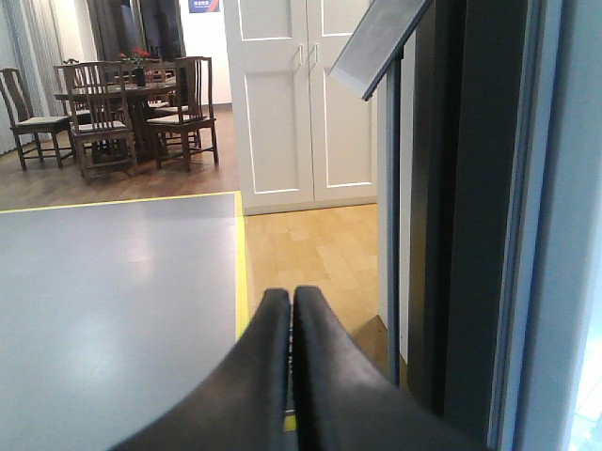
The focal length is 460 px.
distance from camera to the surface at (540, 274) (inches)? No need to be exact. 12 in
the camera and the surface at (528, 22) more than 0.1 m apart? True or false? true
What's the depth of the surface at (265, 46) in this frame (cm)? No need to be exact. 233 cm
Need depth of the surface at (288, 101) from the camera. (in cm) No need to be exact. 244 cm
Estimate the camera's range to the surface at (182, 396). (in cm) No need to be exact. 145 cm
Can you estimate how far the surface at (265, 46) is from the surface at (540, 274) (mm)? 2229 mm
